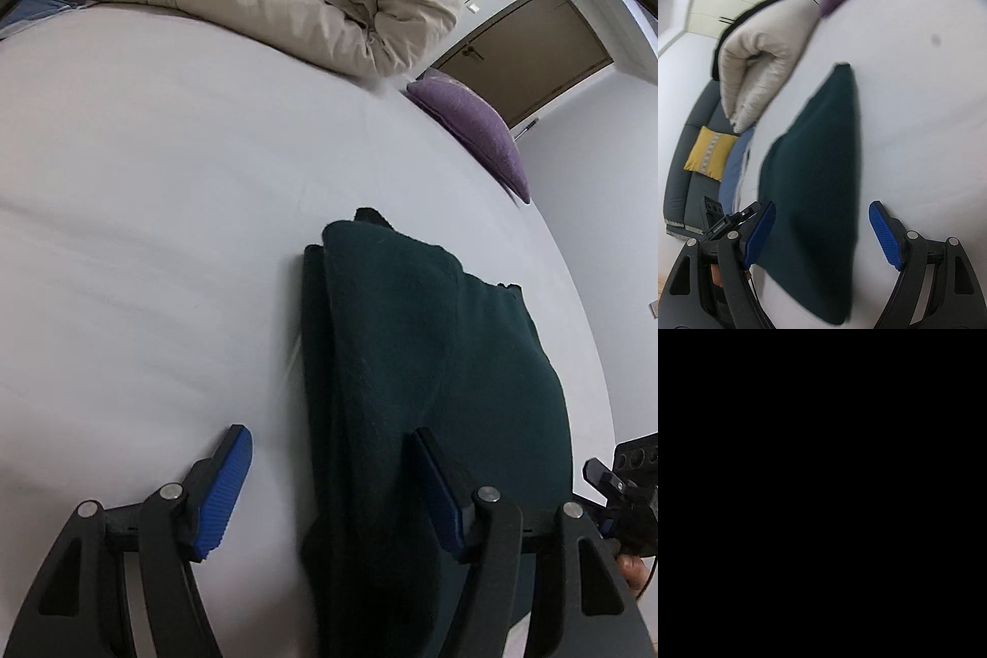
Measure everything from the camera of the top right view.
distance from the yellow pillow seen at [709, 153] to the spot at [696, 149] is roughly 15.2 centimetres
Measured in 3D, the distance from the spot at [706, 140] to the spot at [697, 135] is 24.1 centimetres.
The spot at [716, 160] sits 116.9 centimetres from the camera.
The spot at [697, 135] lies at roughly 121.9 centimetres from the camera.
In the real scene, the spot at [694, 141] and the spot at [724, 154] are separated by 47.3 centimetres, point to point.
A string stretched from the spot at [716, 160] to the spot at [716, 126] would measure 38.7 centimetres.
